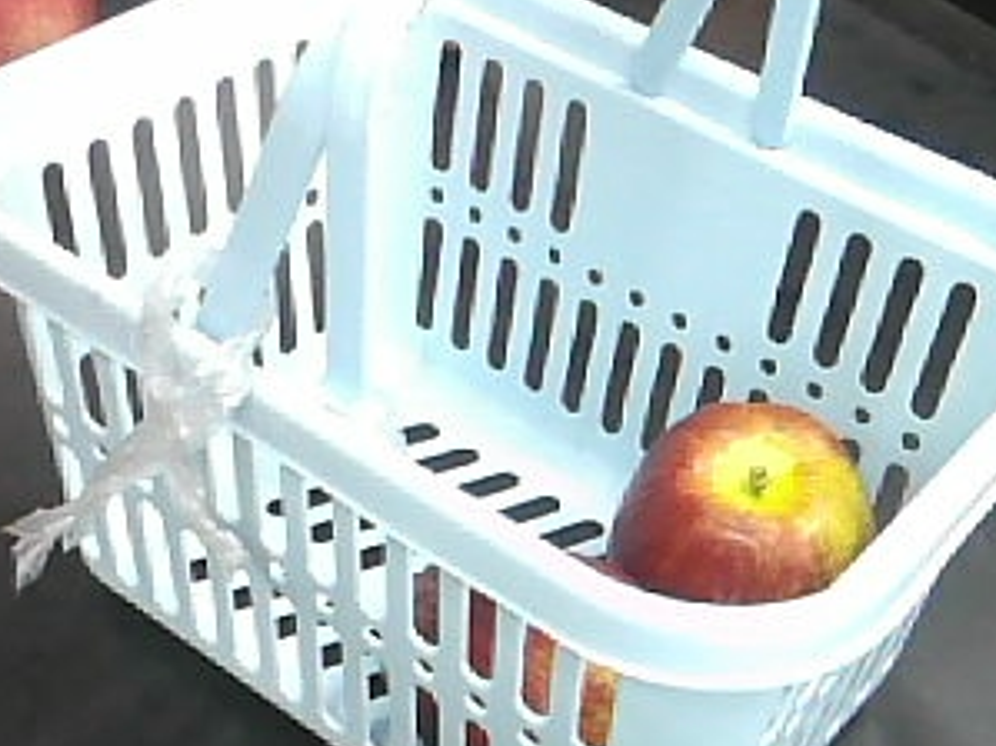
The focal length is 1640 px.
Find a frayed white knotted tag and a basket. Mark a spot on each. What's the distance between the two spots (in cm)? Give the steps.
Frayed white knotted tag: pixel (188, 391), depth ≈ 35.1 cm
Basket: pixel (374, 234), depth ≈ 32.3 cm
Difference in the image plane ≈ 5.0 cm
Depth difference = 35.1 - 32.3 = 2.8 cm
Straight-line distance = sqrt(difference in the image plane^2 + depth difference^2) = sqrt(5.0^2 + 2.8^2) = 5.7 cm
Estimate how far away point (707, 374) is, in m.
0.513
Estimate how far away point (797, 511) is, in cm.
44.9
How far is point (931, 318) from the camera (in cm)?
45.0
